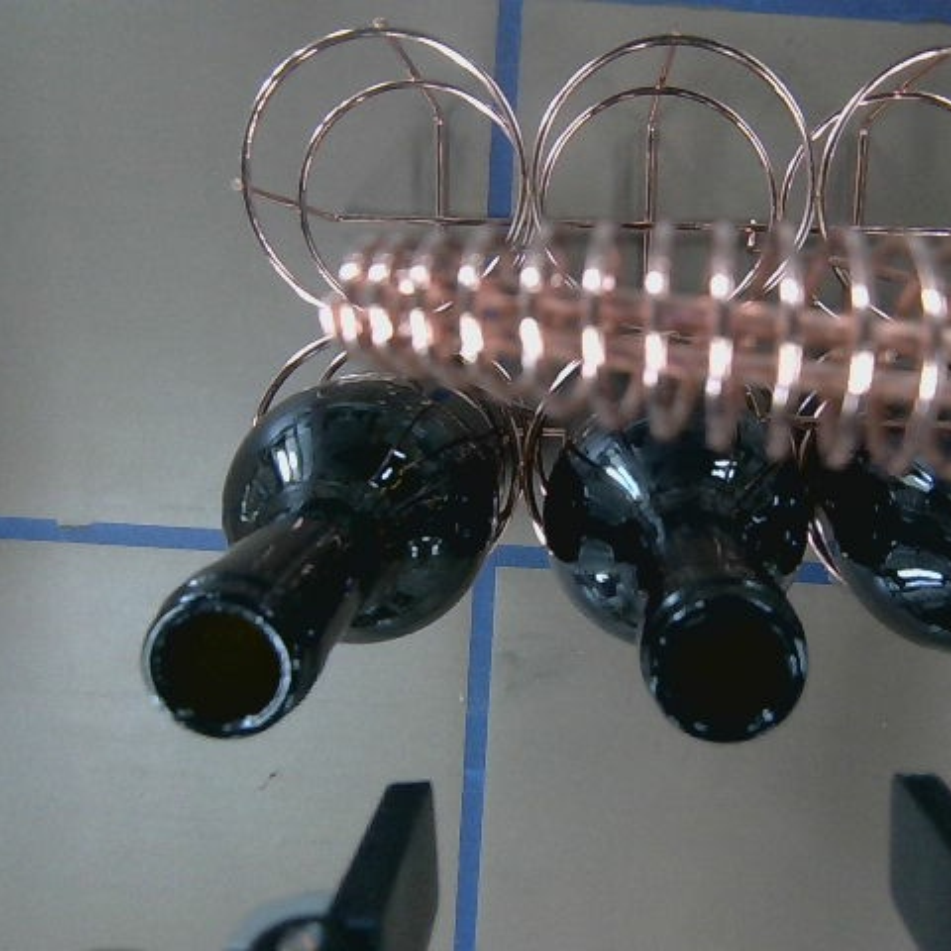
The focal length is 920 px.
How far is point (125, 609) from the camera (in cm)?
40.7
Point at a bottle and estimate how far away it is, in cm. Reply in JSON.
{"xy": [369, 484], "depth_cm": 21.4}
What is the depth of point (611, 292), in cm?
7.4
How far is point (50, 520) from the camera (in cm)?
40.1
